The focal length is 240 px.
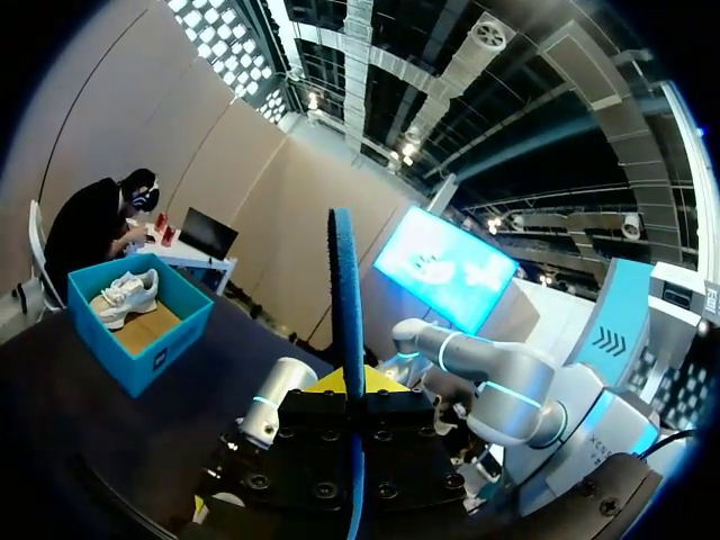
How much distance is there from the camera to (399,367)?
62.9 centimetres

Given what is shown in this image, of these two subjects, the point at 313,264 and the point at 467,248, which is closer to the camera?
the point at 467,248

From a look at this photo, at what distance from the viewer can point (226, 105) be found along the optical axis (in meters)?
1.576

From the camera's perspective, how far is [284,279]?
2.365 metres

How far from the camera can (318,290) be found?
233.8cm

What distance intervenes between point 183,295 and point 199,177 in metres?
1.907

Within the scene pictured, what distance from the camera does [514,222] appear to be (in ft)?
18.586

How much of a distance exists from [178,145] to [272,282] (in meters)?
1.709

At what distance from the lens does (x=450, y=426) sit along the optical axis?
1702mm

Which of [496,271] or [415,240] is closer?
[496,271]

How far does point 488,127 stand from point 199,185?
5014 mm

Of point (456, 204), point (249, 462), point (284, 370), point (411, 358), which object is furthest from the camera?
point (456, 204)

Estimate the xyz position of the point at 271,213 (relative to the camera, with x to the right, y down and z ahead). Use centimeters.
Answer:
(-90.5, -65.7, 233.2)

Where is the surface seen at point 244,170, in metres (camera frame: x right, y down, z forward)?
(-1.201, -1.119, 2.151)

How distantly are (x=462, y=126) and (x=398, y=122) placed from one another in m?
1.657

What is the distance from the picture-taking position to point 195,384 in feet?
1.526

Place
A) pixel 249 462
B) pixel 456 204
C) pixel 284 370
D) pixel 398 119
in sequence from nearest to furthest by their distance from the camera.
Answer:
pixel 249 462 < pixel 284 370 < pixel 398 119 < pixel 456 204

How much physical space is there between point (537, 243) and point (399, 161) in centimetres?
471.7

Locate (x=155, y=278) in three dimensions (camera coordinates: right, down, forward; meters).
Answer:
(-0.606, 0.008, 0.524)

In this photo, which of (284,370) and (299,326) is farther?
(299,326)

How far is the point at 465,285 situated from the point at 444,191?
4.842 metres

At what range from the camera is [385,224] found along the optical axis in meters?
2.247

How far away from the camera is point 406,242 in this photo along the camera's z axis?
6.310ft
